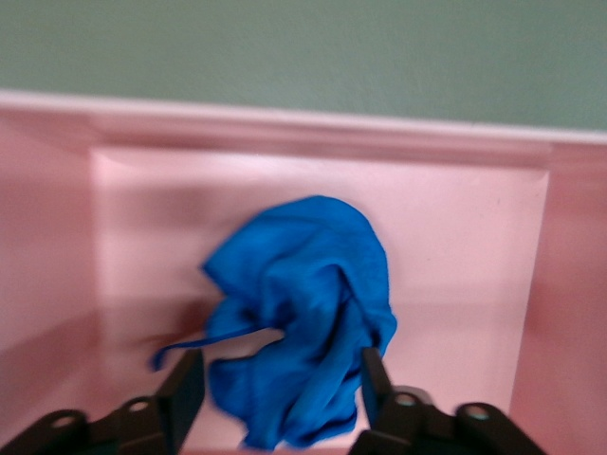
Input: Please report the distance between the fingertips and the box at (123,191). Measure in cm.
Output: About 14.8 centimetres.
